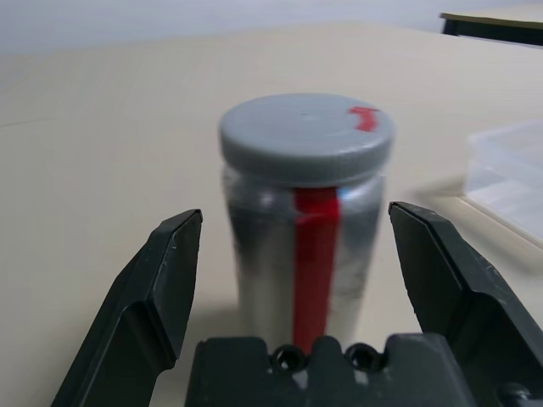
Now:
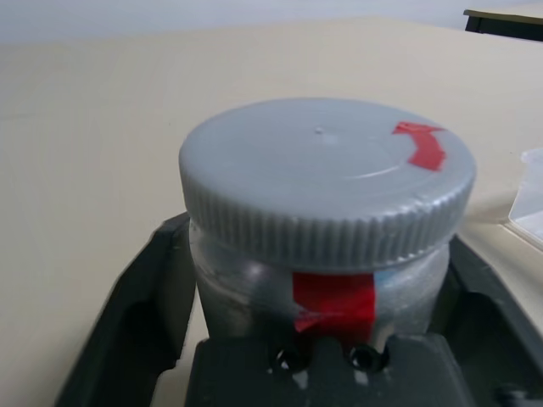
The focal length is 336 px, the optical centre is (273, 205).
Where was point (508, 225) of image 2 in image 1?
[463, 197]
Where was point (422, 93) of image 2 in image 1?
[397, 91]
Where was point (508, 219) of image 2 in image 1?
[463, 192]
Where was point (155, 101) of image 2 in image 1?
[154, 102]
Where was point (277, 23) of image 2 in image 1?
[263, 28]
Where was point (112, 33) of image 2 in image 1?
[105, 40]
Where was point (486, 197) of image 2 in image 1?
[447, 177]
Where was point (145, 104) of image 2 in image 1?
[144, 105]
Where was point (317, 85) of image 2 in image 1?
[302, 85]
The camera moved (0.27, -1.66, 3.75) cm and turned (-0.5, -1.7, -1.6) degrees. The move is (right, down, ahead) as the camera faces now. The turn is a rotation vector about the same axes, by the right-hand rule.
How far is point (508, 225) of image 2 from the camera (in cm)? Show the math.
Match in image 1: (463, 197)
Lens distortion: small
Without the rotation = (463, 197) rotated by (0.5, 1.7, 1.6) degrees = (477, 199)
Disparity in x = 477 - 508 = -31 px
Pixels from centre = 477 - 273 = 204 px
Depth = (focal length * move right - pixels from centre * move ahead) / disparity = (336 * 0.27 - 204 * 3.75) / (-31) = (90.72 - 765) / (-31) = -674.28 / (-31) = 21.8 cm
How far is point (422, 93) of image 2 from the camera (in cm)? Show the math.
Match in image 1: (397, 91)
Lens distortion: small
Without the rotation = (397, 91) rotated by (0.5, 1.7, 1.6) degrees = (412, 90)
Disparity in x = 412 - 422 = -10 px
Pixels from centre = 412 - 273 = 139 px
Depth = (focal length * move right - pixels from centre * move ahead) / disparity = (336 * 0.27 - 139 * 3.75) / (-10) = (90.72 - 521.25) / (-10) = -430.53 / (-10) = 43.1 cm
